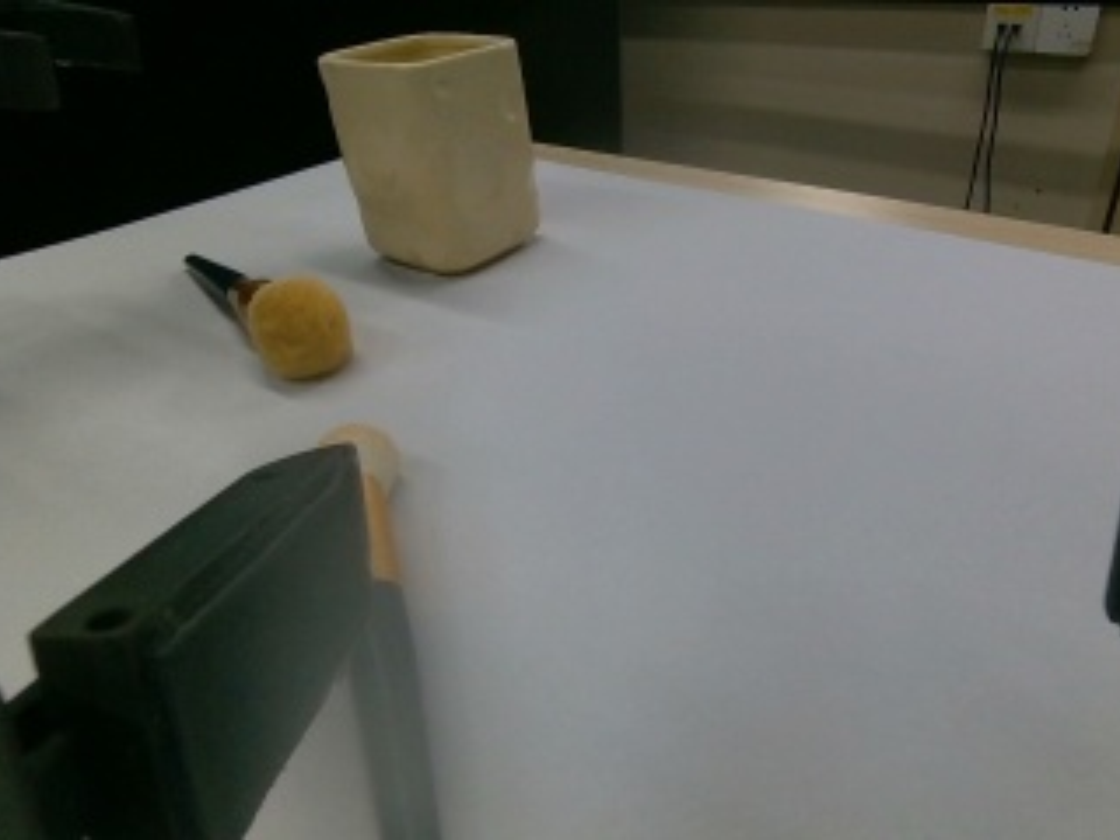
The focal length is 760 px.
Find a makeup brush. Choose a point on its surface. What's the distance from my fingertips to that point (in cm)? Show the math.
Where the fingertips would meet: pixel (727, 463), depth ~ 11.2 cm
Makeup brush: pixel (288, 313), depth ~ 31.4 cm
Forward = object depth - fingertip depth = 31.4 - 11.2 = 20.2 cm
Right of the fingertips ~ -16.6 cm
Down from the fingertips ~ -5.0 cm
Total distance = sqrt(forward**2 + right**2 + down**2) = sqrt(20.2**2 + (-16.6)**2 + (-5.0)**2) = 26.6 cm
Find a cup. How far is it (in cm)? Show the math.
Position in the image: (428, 113)
Opposite edges: (348, 169), (530, 137)
Apparent span = sqrt((530 - 348)**2 + (169 - 137)**2) = 185 px
True span ~ 9.7 cm
Distance = focal length * true span / apparent span = 760 * 9.7 / 185 = 39.8 cm
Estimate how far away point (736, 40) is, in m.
1.548
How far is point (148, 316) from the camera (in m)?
0.393
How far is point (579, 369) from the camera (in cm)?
32.4
